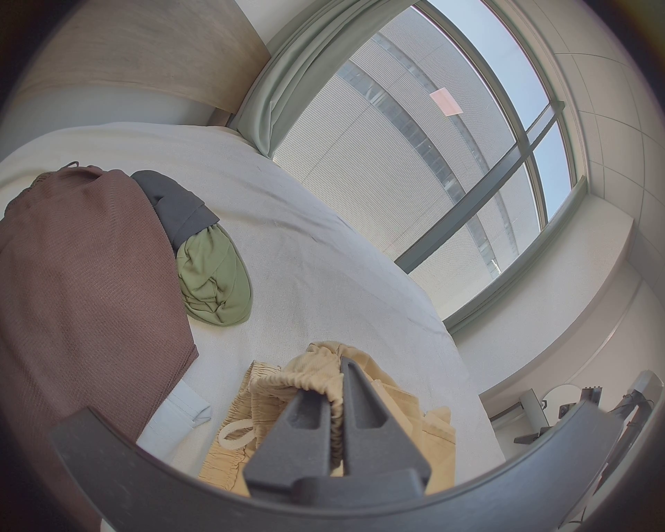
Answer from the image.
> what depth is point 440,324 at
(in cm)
109.6 centimetres
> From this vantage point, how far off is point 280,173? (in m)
0.836 metres
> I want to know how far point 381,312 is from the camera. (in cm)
53.5 centimetres
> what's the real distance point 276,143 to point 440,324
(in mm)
1542 millimetres
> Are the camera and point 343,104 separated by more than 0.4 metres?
yes
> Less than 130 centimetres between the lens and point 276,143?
yes
